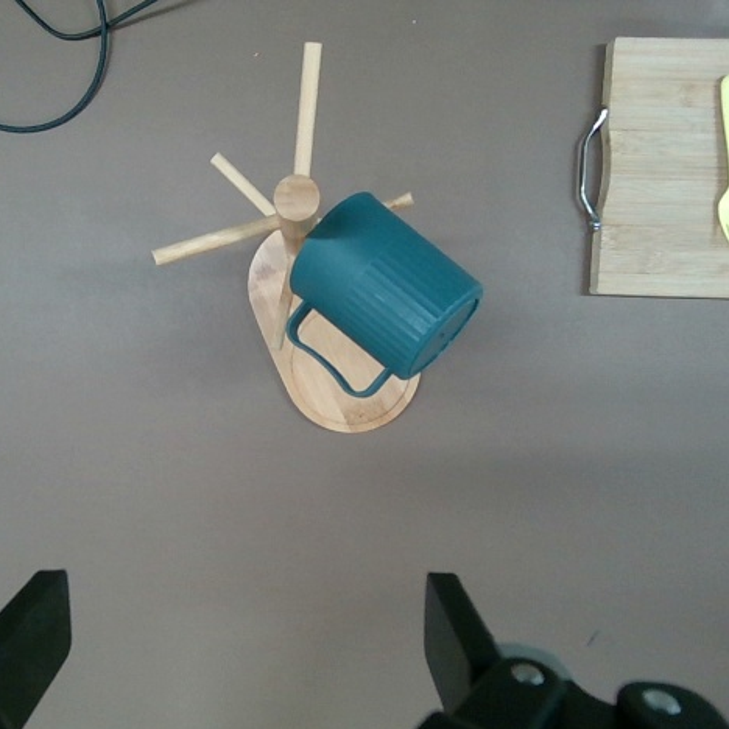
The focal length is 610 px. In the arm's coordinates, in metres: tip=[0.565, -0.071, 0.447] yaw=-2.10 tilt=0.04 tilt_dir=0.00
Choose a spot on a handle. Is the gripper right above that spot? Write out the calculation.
Handle: at (299, 315)
Spot straight below the gripper: (285, 418)
Gap right in the image ≈ 0.015 m
Gap up in the image ≈ 0.092 m
Image right, in the arm's axes = (cos(yaw), sin(yaw)) = (cos(-2.10), sin(-2.10)) = (-0.505, -0.863)
Image up, in the arm's axes = (-sin(yaw), cos(yaw)) = (0.863, -0.505)
Move = gap right · image right + gap up · image up = 0.015 · (-0.505, -0.863) + 0.092 · (0.863, -0.505) = (0.072, -0.059) m
Goal = tip + move = (0.565, -0.071) + (0.072, -0.059) = (0.637, -0.130) m
Distance to move = √(0.072² + (-0.059)²) = 0.093 m
Lined up (within 0.02 m)? 0.093 ≥ 0.02, so no
